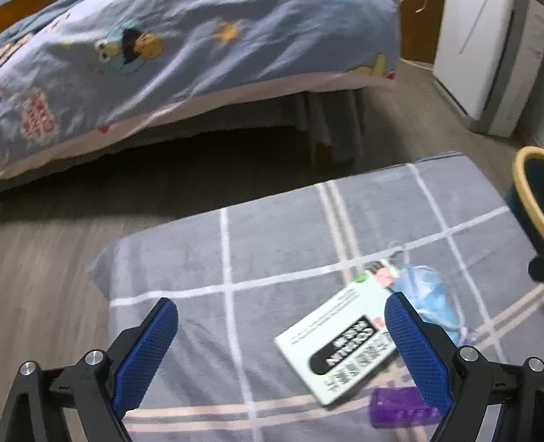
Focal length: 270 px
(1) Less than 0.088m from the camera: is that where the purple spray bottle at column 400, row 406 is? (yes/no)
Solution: no
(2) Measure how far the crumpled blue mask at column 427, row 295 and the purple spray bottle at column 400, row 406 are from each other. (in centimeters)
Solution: roughly 9.3cm
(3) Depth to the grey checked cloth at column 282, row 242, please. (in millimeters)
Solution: roughly 283mm
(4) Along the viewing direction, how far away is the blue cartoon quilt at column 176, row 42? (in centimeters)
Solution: roughly 37.9cm
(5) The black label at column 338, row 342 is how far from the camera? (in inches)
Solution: roughly 7.9in
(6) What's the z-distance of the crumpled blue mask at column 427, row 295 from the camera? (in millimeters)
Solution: roughly 192mm
